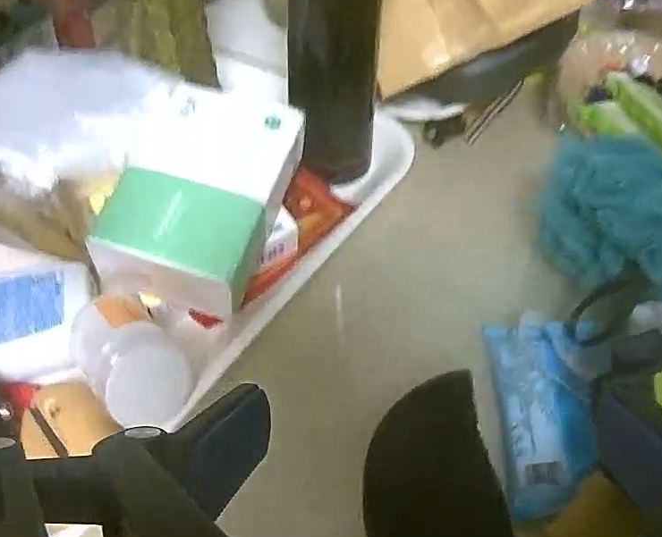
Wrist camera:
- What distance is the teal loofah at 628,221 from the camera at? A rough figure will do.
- About 36cm.
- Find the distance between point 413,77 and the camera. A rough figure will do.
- About 49cm.
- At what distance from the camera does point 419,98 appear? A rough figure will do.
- About 54cm.
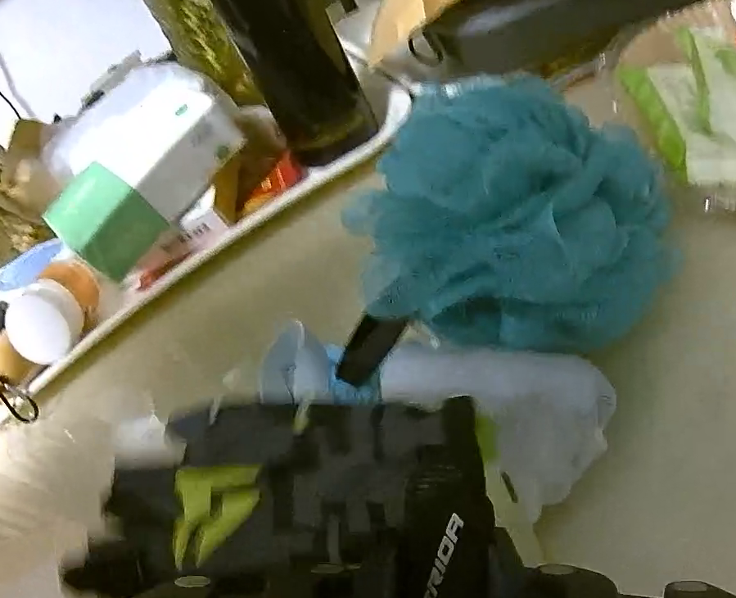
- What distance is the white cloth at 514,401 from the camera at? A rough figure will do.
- About 19cm.
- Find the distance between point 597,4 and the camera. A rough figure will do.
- About 35cm.
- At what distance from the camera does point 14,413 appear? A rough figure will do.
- About 39cm.
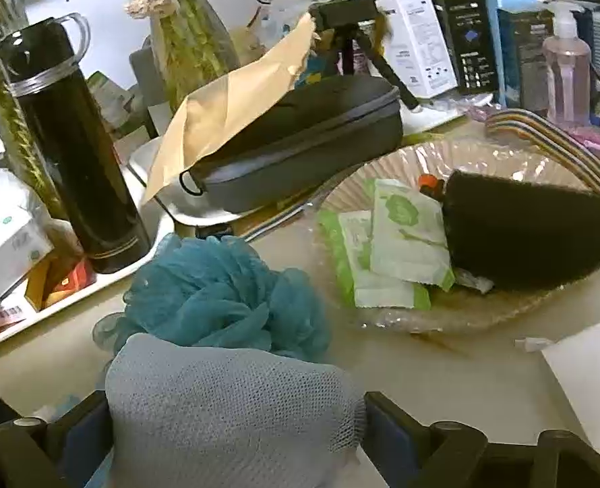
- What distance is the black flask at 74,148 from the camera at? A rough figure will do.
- About 40cm.
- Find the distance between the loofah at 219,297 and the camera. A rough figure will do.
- About 25cm.
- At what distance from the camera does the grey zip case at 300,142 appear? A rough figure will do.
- About 43cm.
